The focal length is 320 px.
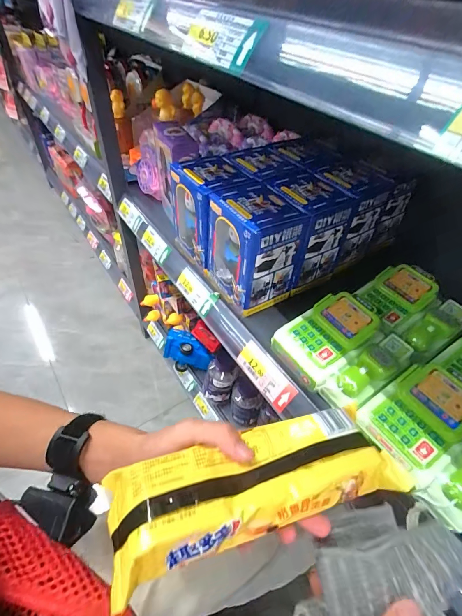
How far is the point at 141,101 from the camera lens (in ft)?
2.657

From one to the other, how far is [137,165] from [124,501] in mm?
645

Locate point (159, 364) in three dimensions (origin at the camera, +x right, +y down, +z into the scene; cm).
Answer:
(-21.8, 17.2, 99.5)

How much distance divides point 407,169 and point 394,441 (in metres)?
0.369

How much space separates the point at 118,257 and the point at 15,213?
47.30 inches

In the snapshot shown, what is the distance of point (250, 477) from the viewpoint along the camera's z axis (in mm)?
241

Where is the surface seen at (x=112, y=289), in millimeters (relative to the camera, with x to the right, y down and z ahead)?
(-434, -68, 1185)

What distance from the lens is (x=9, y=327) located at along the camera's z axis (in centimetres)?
112.0

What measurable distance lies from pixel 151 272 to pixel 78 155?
37.3 cm

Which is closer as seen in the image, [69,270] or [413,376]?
[413,376]

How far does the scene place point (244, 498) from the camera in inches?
8.87

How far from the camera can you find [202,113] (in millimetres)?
723

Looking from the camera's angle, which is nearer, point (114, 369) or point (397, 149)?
point (397, 149)

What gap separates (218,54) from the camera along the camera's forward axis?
10.14 inches

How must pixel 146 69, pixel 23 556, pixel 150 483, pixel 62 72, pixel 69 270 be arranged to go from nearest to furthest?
1. pixel 150 483
2. pixel 23 556
3. pixel 146 69
4. pixel 62 72
5. pixel 69 270

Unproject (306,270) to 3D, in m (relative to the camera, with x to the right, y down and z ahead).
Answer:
(0.110, -0.055, 0.473)

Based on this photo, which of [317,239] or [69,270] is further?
[69,270]

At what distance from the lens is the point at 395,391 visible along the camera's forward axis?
1.133ft

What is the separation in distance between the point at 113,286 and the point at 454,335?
1062mm

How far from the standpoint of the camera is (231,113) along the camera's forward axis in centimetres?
74.1

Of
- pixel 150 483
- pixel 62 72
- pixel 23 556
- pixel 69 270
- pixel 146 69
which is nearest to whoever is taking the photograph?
pixel 150 483

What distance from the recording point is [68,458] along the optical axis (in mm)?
292
